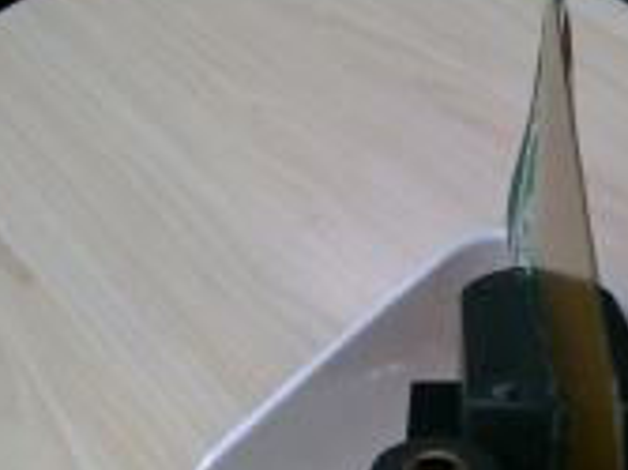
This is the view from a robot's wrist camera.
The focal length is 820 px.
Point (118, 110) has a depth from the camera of 16.9 inches.
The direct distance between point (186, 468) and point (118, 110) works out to 7.5 inches.
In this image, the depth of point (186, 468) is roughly 12.6 inches.
